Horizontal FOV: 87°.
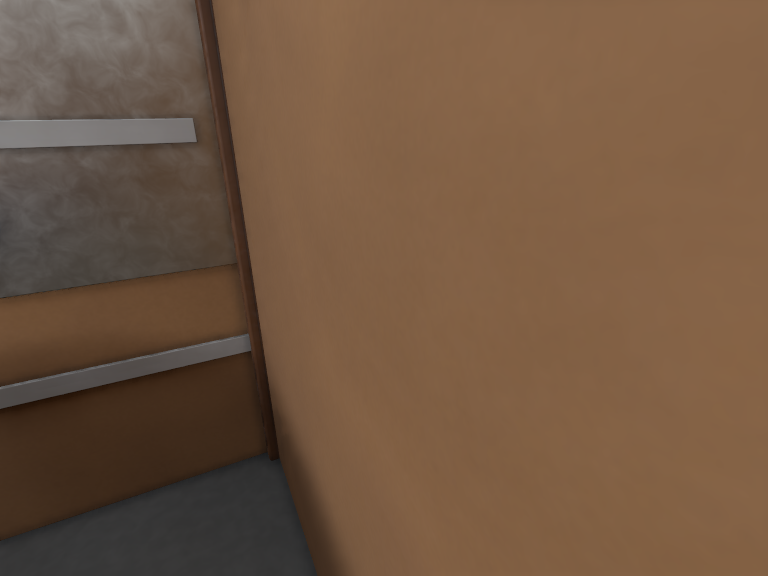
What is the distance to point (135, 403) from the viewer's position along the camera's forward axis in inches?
49.50

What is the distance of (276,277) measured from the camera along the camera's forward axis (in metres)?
0.838

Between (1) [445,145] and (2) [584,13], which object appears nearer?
(2) [584,13]

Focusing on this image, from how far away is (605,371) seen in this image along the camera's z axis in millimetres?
161

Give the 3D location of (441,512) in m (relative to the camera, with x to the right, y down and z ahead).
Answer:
(0.045, 0.177, 0.321)

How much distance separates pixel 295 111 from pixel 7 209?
0.915 metres

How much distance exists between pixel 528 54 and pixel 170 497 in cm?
162.0

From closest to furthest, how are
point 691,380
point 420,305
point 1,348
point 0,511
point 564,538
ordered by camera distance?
point 691,380 < point 564,538 < point 420,305 < point 1,348 < point 0,511

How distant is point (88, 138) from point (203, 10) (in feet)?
1.348

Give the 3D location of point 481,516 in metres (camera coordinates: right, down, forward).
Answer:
(0.064, 0.149, 0.266)

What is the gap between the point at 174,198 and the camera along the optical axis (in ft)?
3.634

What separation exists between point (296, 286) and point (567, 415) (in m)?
0.542

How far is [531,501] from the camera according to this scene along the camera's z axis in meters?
0.217

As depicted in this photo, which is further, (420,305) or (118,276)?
(118,276)

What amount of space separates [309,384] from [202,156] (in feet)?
2.438

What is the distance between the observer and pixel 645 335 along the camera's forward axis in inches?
5.63

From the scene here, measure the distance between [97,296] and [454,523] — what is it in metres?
1.176

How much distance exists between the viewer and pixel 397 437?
0.378m

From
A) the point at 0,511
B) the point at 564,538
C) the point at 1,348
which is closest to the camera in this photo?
the point at 564,538

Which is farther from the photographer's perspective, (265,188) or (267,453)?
(267,453)

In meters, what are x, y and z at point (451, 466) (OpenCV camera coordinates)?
(0.048, 0.128, 0.292)

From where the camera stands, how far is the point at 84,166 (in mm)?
1000

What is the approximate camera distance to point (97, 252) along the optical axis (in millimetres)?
1072
